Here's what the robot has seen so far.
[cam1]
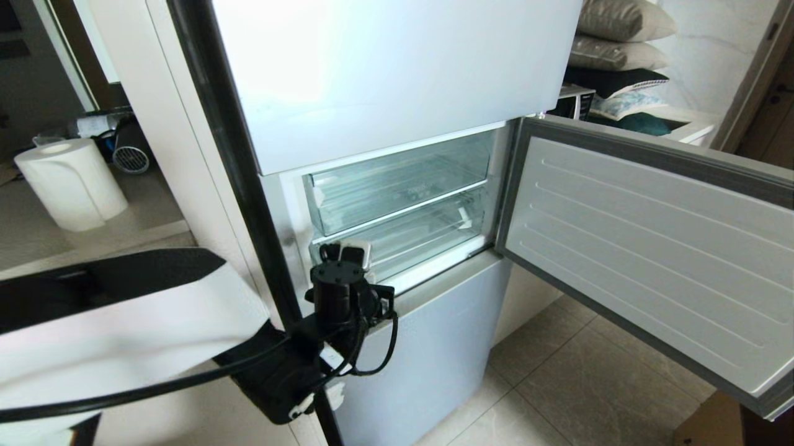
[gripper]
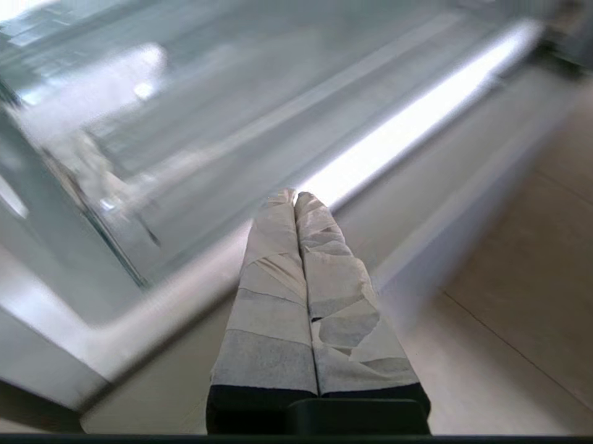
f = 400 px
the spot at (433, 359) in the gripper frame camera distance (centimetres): 111.1
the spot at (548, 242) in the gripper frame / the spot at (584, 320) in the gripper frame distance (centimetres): 25.6
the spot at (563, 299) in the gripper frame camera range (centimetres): 122.6
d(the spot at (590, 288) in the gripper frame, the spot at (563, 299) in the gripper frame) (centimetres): 9.5
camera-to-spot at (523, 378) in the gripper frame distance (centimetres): 109.5
